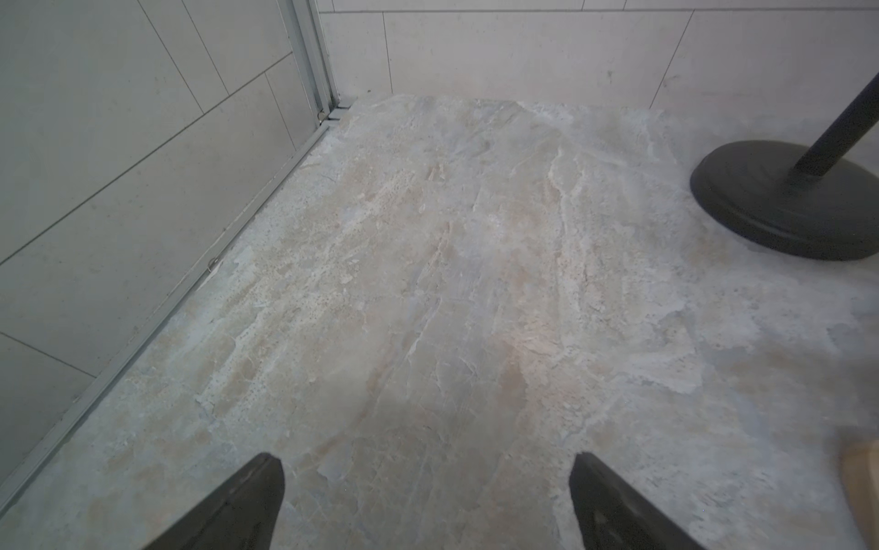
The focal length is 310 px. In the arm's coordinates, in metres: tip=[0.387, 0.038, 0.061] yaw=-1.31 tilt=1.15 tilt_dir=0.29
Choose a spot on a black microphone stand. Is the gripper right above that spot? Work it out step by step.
Black microphone stand: at (780, 200)
Spot straight below the gripper: (434, 490)
Gap right in the picture ≈ 0.239 m
Gap up in the picture ≈ 0.155 m
Picture right, in the arm's axes = (cos(yaw), sin(yaw)) = (cos(-1.31), sin(-1.31)) = (0.258, -0.966)
Picture up, in the arm's axes = (-sin(yaw), cos(yaw)) = (0.966, 0.258)
Move = gap right × picture right + gap up × picture up = 0.239 × (0.258, -0.966) + 0.155 × (0.966, 0.258) = (0.211, -0.191) m
New position = tip + move = (0.387, 0.038) + (0.211, -0.191) = (0.598, -0.153) m
Length of the move = √(0.211² + (-0.191)²) = 0.285 m
Lined up (within 0.02 m)? 0.285 ≥ 0.02, so no
